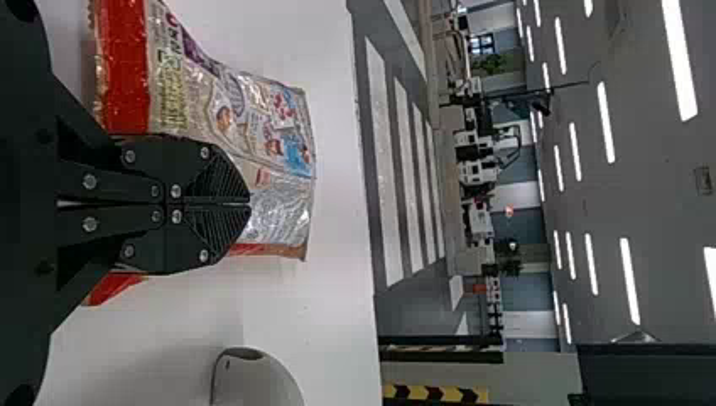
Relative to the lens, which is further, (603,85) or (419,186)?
(603,85)

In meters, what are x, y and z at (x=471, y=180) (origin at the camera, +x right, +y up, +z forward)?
(2.645, 0.519, 8.972)

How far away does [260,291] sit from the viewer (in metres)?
0.329

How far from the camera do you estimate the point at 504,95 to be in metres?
6.170

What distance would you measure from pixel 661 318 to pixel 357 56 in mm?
4710

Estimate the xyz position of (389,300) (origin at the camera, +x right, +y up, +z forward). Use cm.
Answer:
(21.7, -84.3, 313.2)

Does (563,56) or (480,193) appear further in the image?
(480,193)

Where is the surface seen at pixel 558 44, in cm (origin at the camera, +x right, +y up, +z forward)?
(428.9, 345.5, 803.4)

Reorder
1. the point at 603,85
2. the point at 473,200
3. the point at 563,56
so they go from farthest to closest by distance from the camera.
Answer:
the point at 473,200
the point at 563,56
the point at 603,85

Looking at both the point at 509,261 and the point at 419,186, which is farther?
the point at 509,261

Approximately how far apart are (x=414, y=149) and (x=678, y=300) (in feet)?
11.000

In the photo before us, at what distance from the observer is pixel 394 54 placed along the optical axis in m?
4.313

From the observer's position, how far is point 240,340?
29.8cm

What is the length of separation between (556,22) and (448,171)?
441.3 cm

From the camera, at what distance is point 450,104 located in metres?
6.669

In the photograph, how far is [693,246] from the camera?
139.24 inches

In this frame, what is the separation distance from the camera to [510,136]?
39.645ft

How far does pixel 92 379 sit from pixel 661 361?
1.566 metres

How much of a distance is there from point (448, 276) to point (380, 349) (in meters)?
3.853

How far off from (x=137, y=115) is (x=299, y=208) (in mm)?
138

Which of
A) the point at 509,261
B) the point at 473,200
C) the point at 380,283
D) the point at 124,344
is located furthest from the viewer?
the point at 509,261

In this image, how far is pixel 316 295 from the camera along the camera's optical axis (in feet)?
1.381

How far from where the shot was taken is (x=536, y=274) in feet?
43.914
